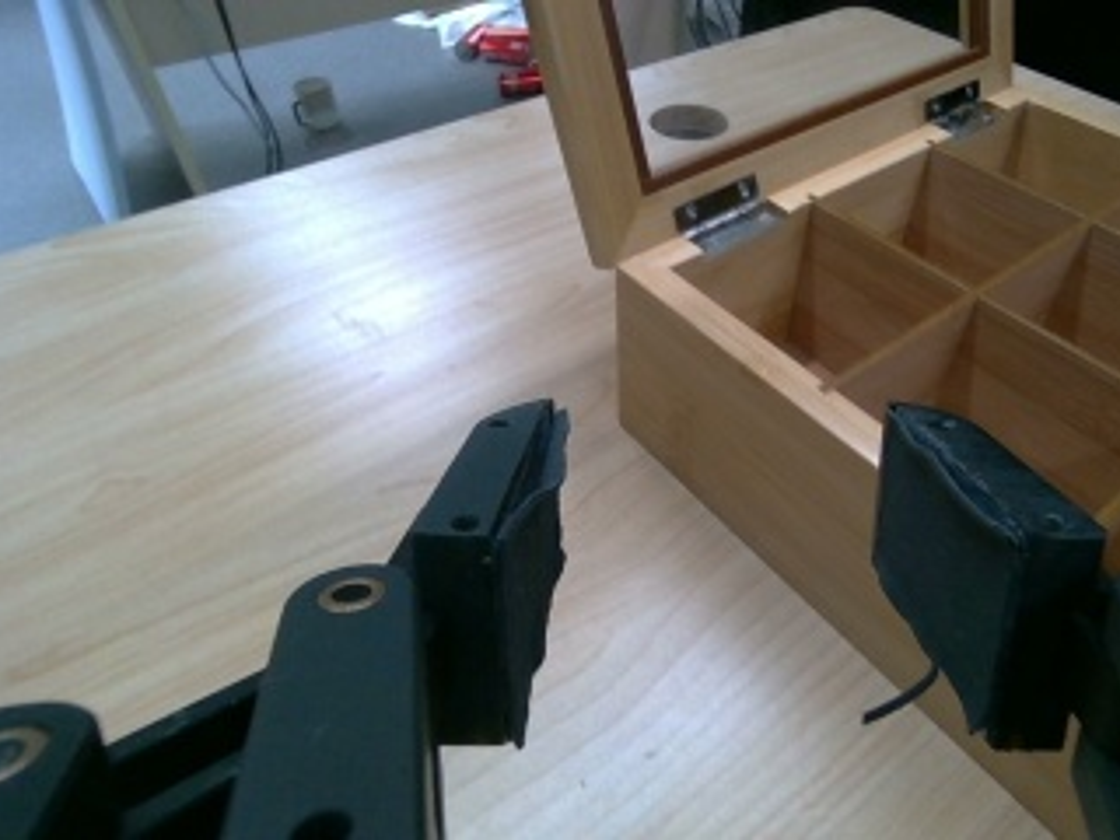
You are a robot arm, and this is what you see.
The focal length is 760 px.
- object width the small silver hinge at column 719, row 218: 20 mm
